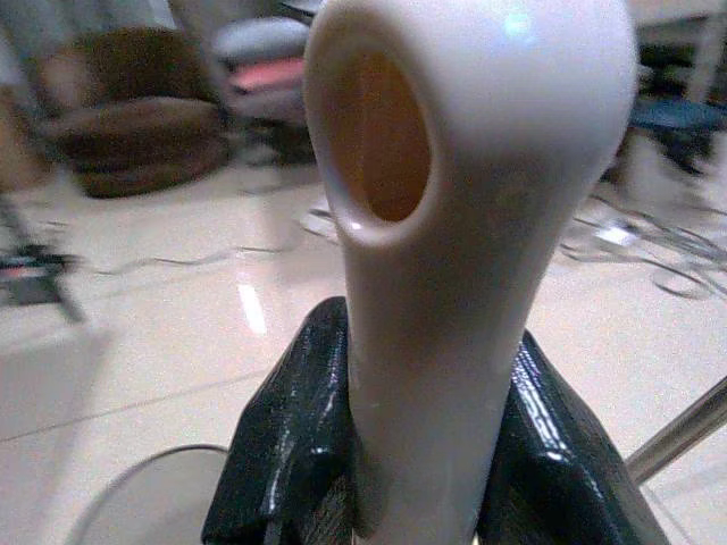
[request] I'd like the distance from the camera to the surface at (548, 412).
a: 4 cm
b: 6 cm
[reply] b
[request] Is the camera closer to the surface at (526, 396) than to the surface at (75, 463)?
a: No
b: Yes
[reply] b
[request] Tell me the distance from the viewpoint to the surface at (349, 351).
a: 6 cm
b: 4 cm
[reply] a
